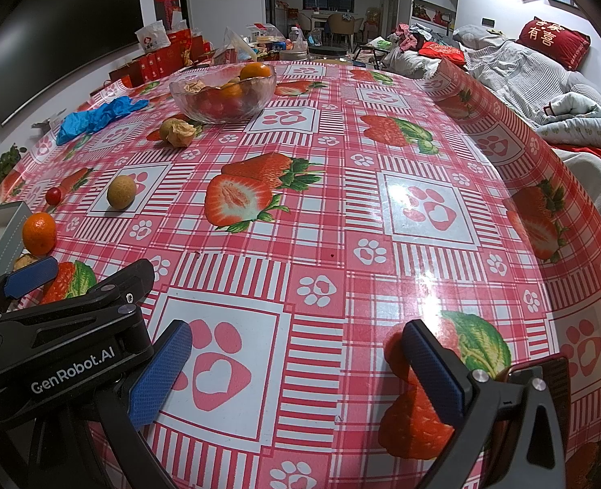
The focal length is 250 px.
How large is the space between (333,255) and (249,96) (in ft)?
0.645

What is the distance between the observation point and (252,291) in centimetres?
12.5

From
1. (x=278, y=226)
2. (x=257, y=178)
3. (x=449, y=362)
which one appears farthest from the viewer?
(x=257, y=178)

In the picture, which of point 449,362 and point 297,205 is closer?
point 449,362

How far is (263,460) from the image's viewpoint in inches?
2.93

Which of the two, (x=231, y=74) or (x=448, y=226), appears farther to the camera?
(x=231, y=74)

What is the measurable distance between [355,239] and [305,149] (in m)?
0.103

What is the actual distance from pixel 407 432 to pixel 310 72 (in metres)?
0.506

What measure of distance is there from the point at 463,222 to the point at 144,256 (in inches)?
8.87

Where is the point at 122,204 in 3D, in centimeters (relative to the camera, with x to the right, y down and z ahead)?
(-14.0, -3.2, 15.8)

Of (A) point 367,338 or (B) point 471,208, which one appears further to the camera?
(B) point 471,208

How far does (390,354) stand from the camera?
105mm

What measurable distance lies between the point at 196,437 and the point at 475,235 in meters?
0.210

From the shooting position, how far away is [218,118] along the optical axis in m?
0.237

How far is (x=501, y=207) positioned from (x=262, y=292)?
0.215m

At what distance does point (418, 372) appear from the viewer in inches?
3.33

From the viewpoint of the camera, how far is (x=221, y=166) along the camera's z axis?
0.636 feet

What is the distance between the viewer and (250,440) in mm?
80

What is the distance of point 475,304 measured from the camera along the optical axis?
11.8 cm

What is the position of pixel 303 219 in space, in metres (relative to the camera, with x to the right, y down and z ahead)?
(0.002, -0.016, 0.157)

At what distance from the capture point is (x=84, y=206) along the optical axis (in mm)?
173

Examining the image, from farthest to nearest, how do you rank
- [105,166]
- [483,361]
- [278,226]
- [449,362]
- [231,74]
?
[231,74] → [105,166] → [278,226] → [483,361] → [449,362]

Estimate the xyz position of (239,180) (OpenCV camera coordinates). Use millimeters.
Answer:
(-46, -49, 181)
